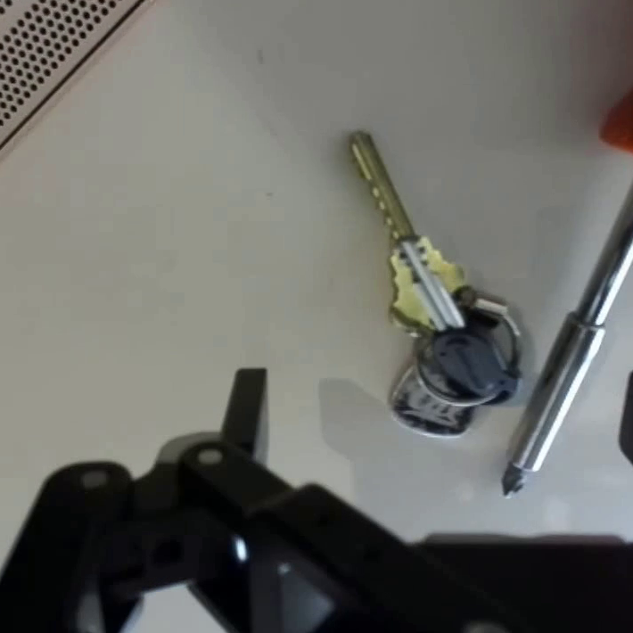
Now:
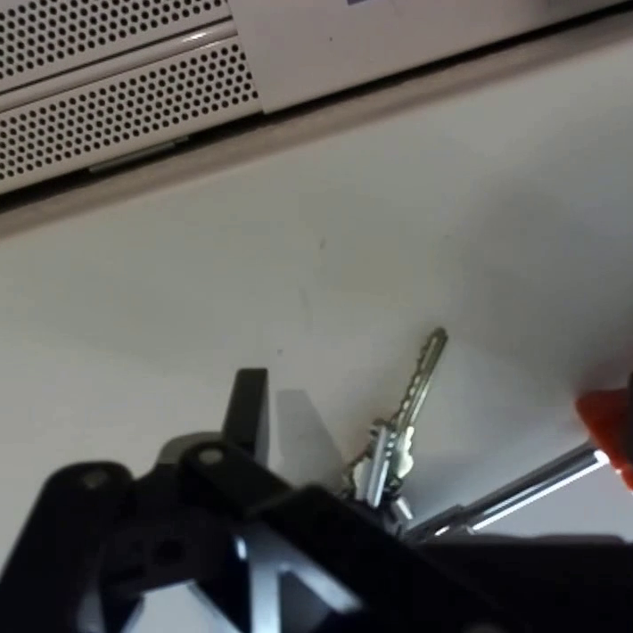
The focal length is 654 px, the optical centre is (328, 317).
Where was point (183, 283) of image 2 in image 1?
[148, 161]
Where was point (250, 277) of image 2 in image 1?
[207, 127]
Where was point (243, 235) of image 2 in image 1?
[180, 83]
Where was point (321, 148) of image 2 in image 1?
out of view
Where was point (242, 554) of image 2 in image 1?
on the gripper
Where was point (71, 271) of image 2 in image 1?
[45, 192]
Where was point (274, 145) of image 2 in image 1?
out of view
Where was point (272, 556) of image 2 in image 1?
on the gripper
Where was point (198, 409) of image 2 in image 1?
[223, 291]
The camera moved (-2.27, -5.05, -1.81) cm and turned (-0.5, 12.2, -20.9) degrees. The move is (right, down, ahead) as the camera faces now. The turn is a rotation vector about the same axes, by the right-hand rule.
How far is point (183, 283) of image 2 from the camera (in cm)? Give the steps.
Match in image 1: (148, 161)
Lens distortion: small
With the camera's turn undone = (148, 161) rotated by (0.5, -12.2, 20.9) degrees = (66, 58)
Disparity in y = 58 - 283 = -225 px
Pixels from centre = 58 - 317 = -259 px
Depth = (focal length × move down - pixels from centre × move ahead) / disparity = (654 × (-5.05) - (-259) × (-1.81)) / (-225) = (-3302.7 - 468.79) / (-225) = -3771.49 / (-225) = 16.8 cm
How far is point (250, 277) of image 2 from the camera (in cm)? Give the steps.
Match in image 1: (207, 127)
Lens distortion: small
With the camera's turn undone = (207, 127) rotated by (0.5, -12.2, 20.9) degrees = (141, 52)
Disparity in y = 52 - 277 = -225 px
Pixels from centre = 52 - 317 = -265 px
Depth = (focal length × move down - pixels from centre × move ahead) / disparity = (654 × (-5.05) - (-265) × (-1.81)) / (-225) = (-3302.7 - 479.65) / (-225) = -3782.35 / (-225) = 16.8 cm
